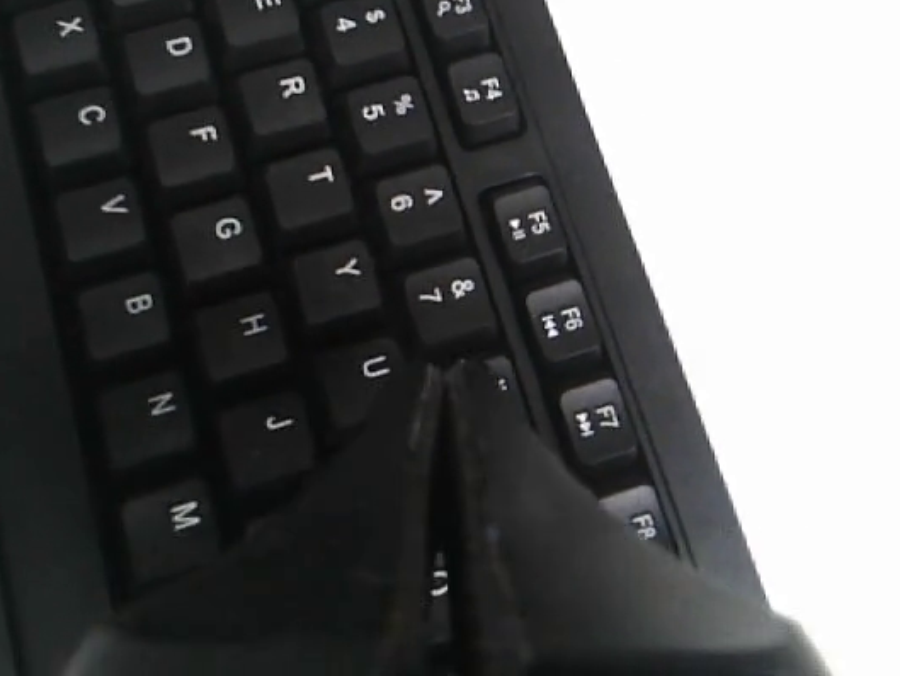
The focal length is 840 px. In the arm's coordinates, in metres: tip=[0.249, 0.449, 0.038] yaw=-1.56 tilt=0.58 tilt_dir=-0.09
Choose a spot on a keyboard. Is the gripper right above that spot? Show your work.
Keyboard: pixel (242, 143)
Where the gripper would land: (427, 460)
Offset right in the image: about -0.036 m
Offset up in the image: about 0.057 m
Image right, in the arm's axes = (cos(yaw), sin(yaw)) = (cos(-1.56), sin(-1.56)) = (0.011, -1.000)
Image up, in the arm's axes = (-sin(yaw), cos(yaw)) = (1.000, 0.011)
Move = offset right * image right + offset up * image up = -0.036 * (0.011, -1.000) + 0.057 * (1.000, 0.011) = (0.057, 0.037) m
Goal = tip + move = (0.249, 0.449) + (0.057, 0.037) = (0.306, 0.486) m
Distance to move = sqrt(0.057^2 + 0.037^2) = 0.068 m
Lined up (within 0.02 m)? 0.068 >= 0.02, so no
